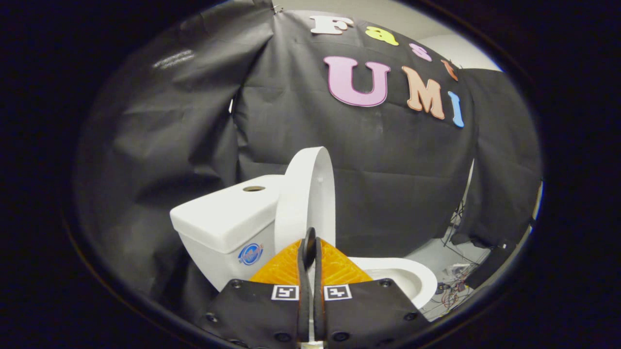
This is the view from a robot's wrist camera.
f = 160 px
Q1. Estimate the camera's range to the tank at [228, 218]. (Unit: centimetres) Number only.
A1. 16.8

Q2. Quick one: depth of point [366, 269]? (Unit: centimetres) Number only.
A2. 39.3

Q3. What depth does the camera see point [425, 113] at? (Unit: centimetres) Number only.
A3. 62.0

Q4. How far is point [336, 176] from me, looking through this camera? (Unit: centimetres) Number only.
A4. 65.1

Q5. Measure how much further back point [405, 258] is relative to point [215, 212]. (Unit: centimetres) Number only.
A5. 62.4

